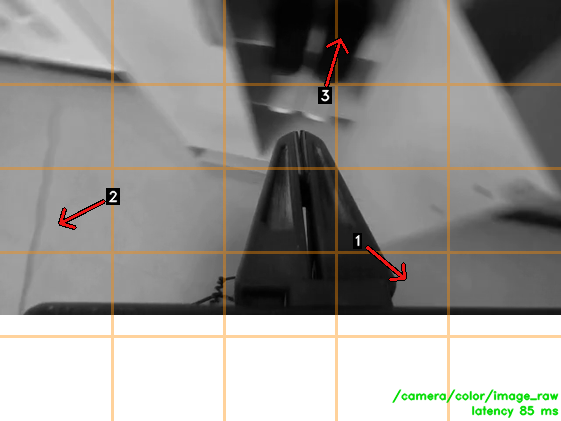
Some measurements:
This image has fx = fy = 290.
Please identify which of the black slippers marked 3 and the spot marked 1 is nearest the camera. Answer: The black slippers marked 3
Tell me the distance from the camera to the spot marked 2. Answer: 112.7 centimeters
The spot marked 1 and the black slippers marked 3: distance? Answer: 83.1 centimeters
